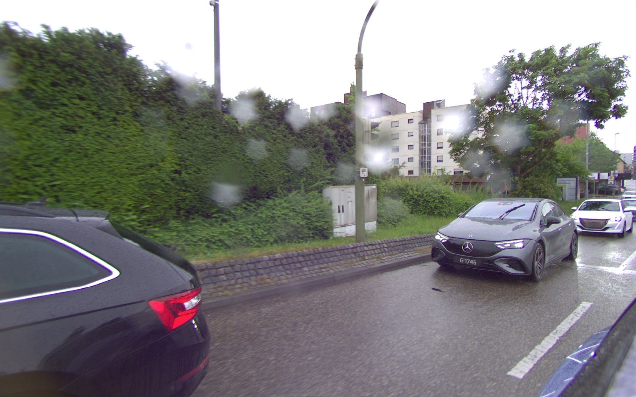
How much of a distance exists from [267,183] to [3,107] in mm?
4656

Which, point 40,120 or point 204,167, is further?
point 204,167

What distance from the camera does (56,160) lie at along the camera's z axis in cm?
468

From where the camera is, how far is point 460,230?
6515 mm

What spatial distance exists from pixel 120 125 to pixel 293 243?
145 inches

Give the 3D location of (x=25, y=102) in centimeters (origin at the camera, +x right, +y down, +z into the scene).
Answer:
(-404, -124, 461)

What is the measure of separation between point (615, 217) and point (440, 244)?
10.8 meters

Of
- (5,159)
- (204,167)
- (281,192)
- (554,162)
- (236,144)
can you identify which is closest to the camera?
(5,159)

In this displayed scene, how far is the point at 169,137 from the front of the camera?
606 cm

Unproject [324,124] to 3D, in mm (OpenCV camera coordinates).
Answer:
(344, -2069, 10124)

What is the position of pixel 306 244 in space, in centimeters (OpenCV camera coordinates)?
(-15, 102, 697)

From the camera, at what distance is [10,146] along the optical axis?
4.31 metres

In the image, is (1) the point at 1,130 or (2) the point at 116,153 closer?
(1) the point at 1,130

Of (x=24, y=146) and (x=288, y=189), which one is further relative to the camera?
(x=288, y=189)

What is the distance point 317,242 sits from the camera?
275 inches

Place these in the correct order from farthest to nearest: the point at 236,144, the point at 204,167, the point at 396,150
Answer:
the point at 396,150
the point at 236,144
the point at 204,167

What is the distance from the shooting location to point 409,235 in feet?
29.8

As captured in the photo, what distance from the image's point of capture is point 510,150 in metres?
20.5

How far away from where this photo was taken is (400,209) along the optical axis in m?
11.5

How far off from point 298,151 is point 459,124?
17.2 m

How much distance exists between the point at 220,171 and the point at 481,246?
5.20 m

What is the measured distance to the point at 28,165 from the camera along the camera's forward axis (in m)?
4.44

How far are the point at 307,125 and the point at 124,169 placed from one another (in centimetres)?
499
